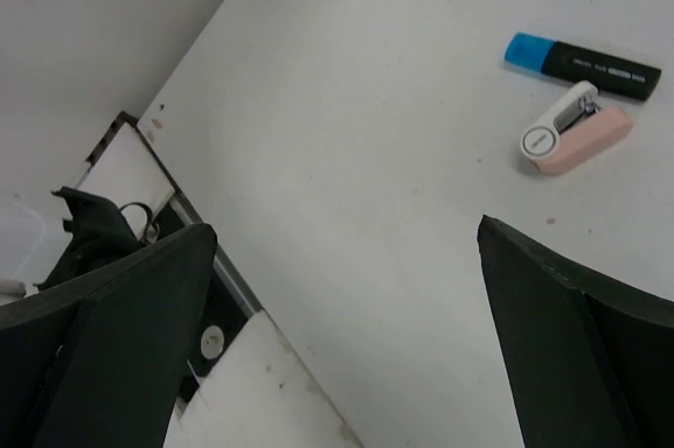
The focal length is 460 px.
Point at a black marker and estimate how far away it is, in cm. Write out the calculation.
Position in the image: (593, 68)
Edges: (508, 45), (656, 86)
Size in pixels = sqrt((656 - 508)^2 + (86 - 45)^2) = 154 px
True size: about 10.5 cm
Distance = focal length * true size / size in pixels = 460 * 10.5 / 154 = 31.4 cm
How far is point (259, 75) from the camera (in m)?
0.533
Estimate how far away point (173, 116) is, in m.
0.600
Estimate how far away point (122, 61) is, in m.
0.627
